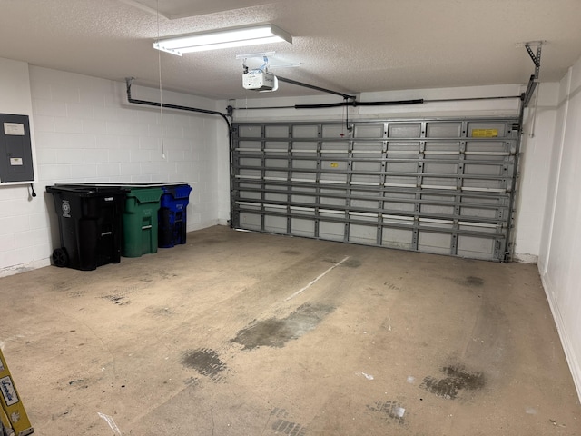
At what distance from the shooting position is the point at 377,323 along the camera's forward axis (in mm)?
3531

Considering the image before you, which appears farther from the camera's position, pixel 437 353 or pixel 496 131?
pixel 496 131

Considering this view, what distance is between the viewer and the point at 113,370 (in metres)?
2.71

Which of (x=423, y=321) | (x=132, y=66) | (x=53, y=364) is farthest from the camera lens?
(x=132, y=66)

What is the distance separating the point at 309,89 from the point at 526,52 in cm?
333

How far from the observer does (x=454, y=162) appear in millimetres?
5898

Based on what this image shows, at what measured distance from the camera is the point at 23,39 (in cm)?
364

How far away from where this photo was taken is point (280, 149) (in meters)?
7.29

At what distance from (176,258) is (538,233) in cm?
527

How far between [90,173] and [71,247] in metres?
1.23

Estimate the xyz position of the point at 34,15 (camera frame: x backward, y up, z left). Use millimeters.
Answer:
(-2975, 1570, 1994)

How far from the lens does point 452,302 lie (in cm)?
409

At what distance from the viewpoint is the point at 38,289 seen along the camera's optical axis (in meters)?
4.27

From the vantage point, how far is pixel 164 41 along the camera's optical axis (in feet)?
11.5

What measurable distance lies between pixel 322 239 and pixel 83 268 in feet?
12.8

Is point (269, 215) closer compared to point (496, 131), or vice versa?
point (496, 131)

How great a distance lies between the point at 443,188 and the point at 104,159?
5.25 meters

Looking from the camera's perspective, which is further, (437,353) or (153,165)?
(153,165)

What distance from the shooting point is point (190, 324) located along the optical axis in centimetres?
344

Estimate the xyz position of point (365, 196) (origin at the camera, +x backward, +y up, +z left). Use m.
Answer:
(-6.60, 0.37, -1.29)

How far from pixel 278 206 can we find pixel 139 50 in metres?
4.03

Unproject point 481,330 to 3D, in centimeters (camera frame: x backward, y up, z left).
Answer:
(-344, -101, -172)

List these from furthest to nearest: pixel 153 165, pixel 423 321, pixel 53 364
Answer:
pixel 153 165
pixel 423 321
pixel 53 364
